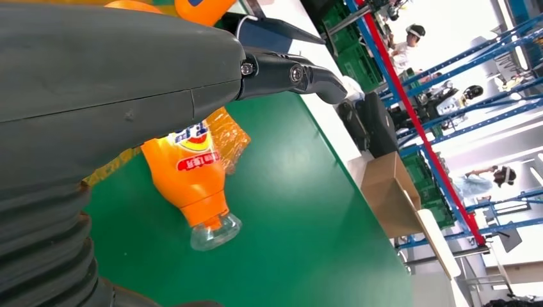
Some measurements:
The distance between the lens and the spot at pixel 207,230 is 31 cm.
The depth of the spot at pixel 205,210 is 31 cm.
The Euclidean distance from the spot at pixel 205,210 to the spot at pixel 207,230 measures 2 cm.
